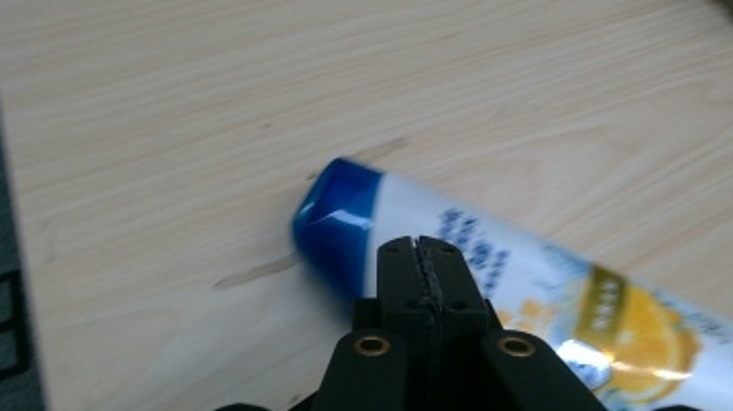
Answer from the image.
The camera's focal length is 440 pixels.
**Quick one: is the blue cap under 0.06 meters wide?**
yes

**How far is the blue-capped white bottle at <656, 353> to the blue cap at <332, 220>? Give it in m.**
0.109 meters

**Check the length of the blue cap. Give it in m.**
0.044 meters

